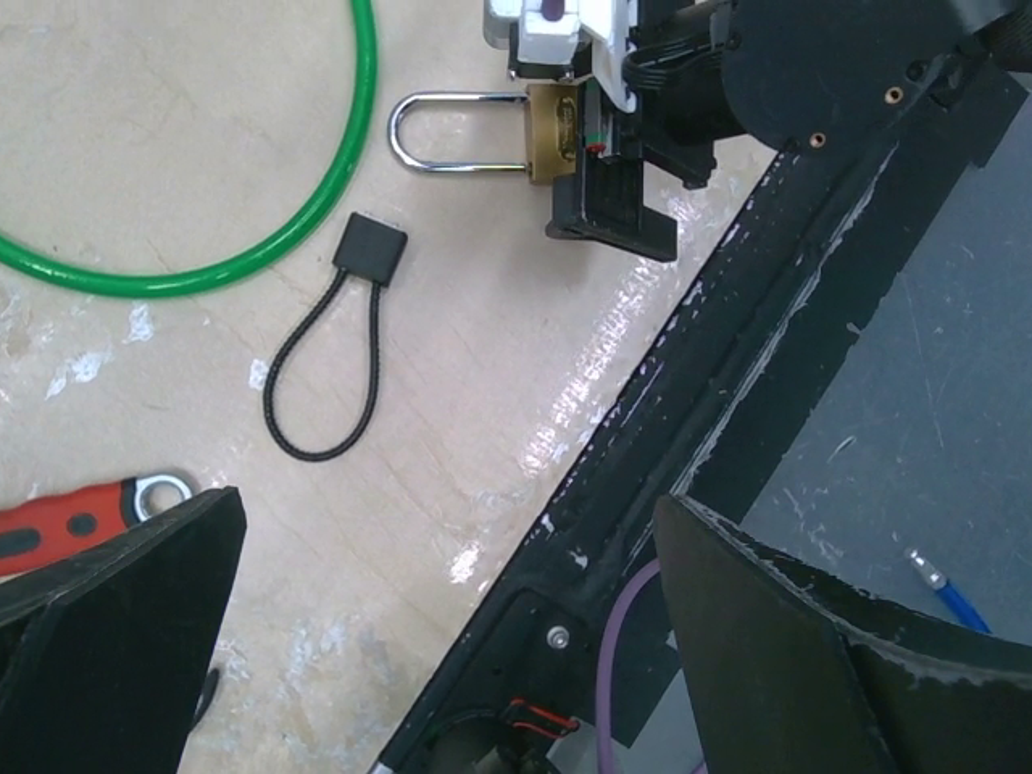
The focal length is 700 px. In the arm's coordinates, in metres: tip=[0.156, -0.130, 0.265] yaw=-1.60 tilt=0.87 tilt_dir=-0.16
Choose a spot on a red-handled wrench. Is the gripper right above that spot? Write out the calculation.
Red-handled wrench: pixel (8, 540)
Going straight down, the gripper lands at: (397, 442)
Error right in the picture ≈ -0.198 m
Error up in the picture ≈ -0.049 m
Picture right, in the arm's axes = (cos(yaw), sin(yaw)) = (cos(-1.60), sin(-1.60)) = (-0.029, -1.000)
Picture up, in the arm's axes = (-sin(yaw), cos(yaw)) = (1.000, -0.029)
Move = error right × picture right + error up × picture up = -0.198 × (-0.029, -1.000) + (-0.049) × (1.000, -0.029) = (-0.043, 0.199) m
Goal = tip + move = (0.156, -0.130) + (-0.043, 0.199) = (0.113, 0.069) m
Length of the move = √((-0.043)² + 0.199²) = 0.204 m
Lined up (within 0.02 m)? 0.204 ≥ 0.02, so no
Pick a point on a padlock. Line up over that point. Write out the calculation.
Padlock: pixel (550, 97)
Going straight down, the gripper lands at: (397, 442)
Error right in the picture ≈ 0.077 m
Error up in the picture ≈ 0.183 m
Picture right, in the arm's axes = (cos(yaw), sin(yaw)) = (cos(-1.60), sin(-1.60)) = (-0.029, -1.000)
Picture up, in the arm's axes = (-sin(yaw), cos(yaw)) = (1.000, -0.029)
Move = error right × picture right + error up × picture up = 0.077 × (-0.029, -1.000) + 0.183 × (1.000, -0.029) = (0.181, -0.082) m
Goal = tip + move = (0.156, -0.130) + (0.181, -0.082) = (0.337, -0.212) m
Length of the move = √(0.181² + (-0.082)²) = 0.199 m
Lined up before the move (within 0.02 m)? 0.199 ≥ 0.02, so no
